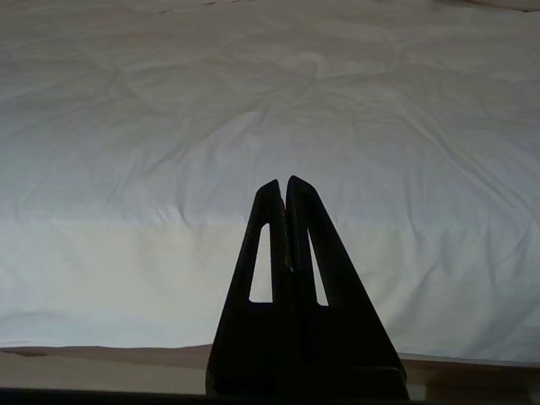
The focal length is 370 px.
Operator: how far away is the spot at column 23, row 324 from the camera in this shot
No need to be exact. Say it as you would aloud.
Robot: five hundred ten millimetres
Operator: Report the depth value at the spot at column 426, row 324. No need to be exact. Say it as you would aloud.
Robot: four hundred forty-seven millimetres
Operator: please estimate depth for the spot at column 106, row 329
No need to be exact. Say it as you would aloud.
Robot: four hundred ninety-five millimetres
Operator: How do the spot at column 219, row 102 and the spot at column 62, row 194 compare, which is closer to the camera?
Robot: the spot at column 62, row 194
Operator: How much distance separates the camera from the spot at column 523, row 300? No need to be exact. Say it as you would aloud.
Robot: four hundred five millimetres
